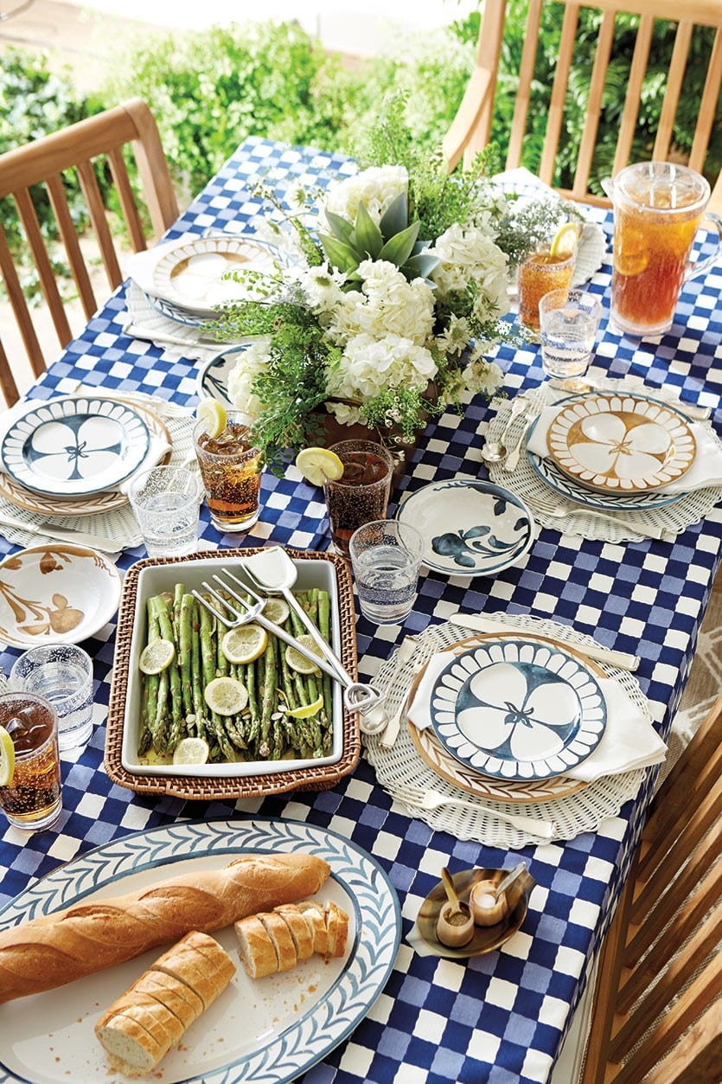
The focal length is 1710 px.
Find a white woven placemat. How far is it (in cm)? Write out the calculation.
Pixel: (474, 814)
Opposite edges: (363, 736), (632, 797)
Span in the image = sqrt((632 - 363)^2 + (797 - 736)^2) = 276 px
True span: about 33.1 cm
Depth = focal length * true span / span in the image = 1710 * 33.1 / 276 = 205.1 cm
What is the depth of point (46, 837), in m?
2.01
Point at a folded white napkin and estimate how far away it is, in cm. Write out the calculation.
Pixel: (612, 745)
Opposite edges: (418, 689), (665, 749)
Span in the image = sqrt((665 - 418)^2 + (749 - 689)^2) = 254 px
True span: about 31.0 cm
Depth = focal length * true span / span in the image = 1710 * 31.0 / 254 = 208.7 cm
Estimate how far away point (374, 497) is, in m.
2.29
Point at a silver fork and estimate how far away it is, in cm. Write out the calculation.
Pixel: (255, 613)
Opposite edges: (203, 581), (376, 702)
Span in the image = sqrt((376 - 203)^2 + (702 - 581)^2) = 211 px
True span: about 26.2 cm
Depth = focal length * true span / span in the image = 1710 * 26.2 / 211 = 212.3 cm
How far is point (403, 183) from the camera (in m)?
2.39
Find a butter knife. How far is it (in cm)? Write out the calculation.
Pixel: (584, 648)
Opposite edges: (452, 616), (639, 663)
Span in the image = sqrt((639 - 452)^2 + (663 - 616)^2) = 193 px
True span: about 24.8 cm
Depth = focal length * true span / span in the image = 1710 * 24.8 / 193 = 219.7 cm
